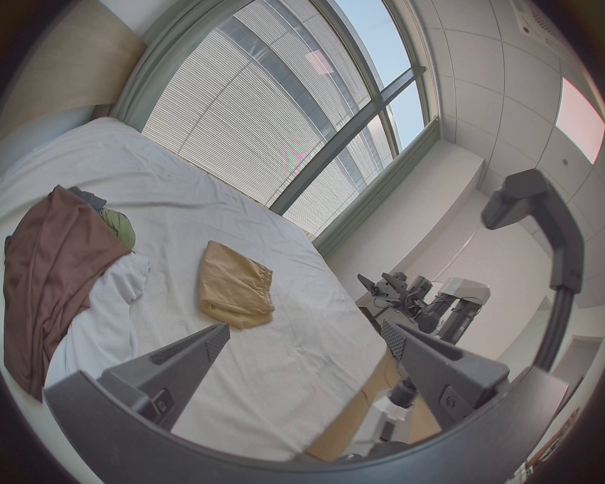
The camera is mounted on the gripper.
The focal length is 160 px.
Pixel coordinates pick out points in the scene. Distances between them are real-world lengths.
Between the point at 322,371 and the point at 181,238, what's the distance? Close to 2.1 ft.
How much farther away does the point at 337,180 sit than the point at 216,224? It's 3.5 ft farther away.
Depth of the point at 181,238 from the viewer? The depth is 1.5 ft.
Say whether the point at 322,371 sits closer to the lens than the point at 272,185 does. Yes.
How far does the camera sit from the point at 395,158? 6.3 ft.
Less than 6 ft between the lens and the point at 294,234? Yes.
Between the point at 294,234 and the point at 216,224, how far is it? It comes to 2.9 ft.
